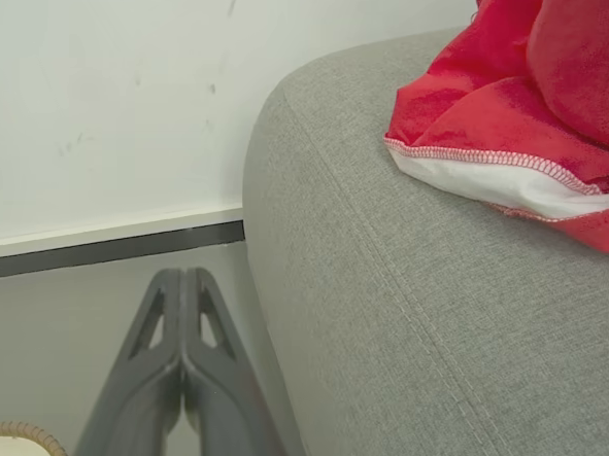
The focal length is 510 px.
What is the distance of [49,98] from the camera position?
0.569 meters

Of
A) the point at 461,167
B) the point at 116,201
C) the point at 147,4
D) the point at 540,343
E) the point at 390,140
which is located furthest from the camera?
the point at 116,201

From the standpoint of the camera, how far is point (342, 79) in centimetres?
43.5

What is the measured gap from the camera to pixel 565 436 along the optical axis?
20.7cm

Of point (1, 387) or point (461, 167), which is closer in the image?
point (461, 167)

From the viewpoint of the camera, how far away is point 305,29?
0.606 m

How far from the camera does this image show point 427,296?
269 millimetres

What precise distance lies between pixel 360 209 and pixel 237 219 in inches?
16.61

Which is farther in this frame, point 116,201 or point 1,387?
point 116,201

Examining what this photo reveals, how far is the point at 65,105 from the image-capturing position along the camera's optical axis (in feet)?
1.897

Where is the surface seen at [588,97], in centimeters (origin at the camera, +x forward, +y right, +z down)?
(25.8, 12.7, -5.9)

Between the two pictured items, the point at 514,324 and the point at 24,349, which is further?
the point at 24,349

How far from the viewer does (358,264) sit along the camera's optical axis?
31.0cm

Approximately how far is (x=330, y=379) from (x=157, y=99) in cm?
43.4

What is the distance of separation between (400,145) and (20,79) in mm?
466

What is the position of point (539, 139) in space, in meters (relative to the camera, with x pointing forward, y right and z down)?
(0.262, 0.108, -0.041)

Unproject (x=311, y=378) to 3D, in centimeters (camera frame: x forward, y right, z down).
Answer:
(34.4, 0.5, 10.2)

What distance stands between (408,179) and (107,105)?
0.423 metres

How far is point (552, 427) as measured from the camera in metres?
0.211

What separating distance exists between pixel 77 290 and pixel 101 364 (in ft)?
0.484

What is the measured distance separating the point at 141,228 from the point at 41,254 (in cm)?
16.2

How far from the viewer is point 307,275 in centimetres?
35.5

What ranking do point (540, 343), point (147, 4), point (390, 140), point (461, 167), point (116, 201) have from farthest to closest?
point (116, 201) → point (147, 4) → point (390, 140) → point (461, 167) → point (540, 343)
